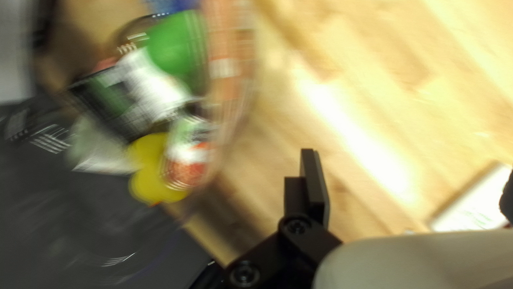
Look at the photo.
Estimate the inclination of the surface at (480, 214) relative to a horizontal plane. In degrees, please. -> 7°.
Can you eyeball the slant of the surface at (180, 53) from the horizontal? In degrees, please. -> 29°.
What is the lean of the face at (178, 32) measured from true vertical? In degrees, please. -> 44°.
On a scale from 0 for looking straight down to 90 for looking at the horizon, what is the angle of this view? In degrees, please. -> 31°.
